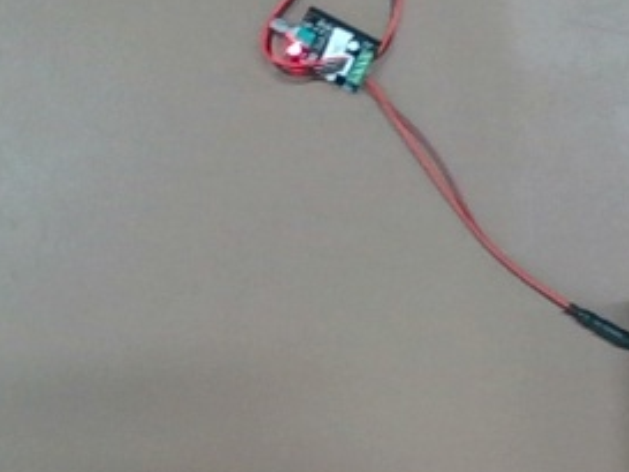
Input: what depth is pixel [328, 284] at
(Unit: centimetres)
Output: It's roughly 57.5 centimetres from the lens.
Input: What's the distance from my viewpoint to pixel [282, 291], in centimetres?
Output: Approximately 57.9 centimetres.
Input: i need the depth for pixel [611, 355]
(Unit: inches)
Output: Looks like 21.8 inches.
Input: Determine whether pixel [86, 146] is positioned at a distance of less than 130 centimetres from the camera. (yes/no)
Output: Yes.
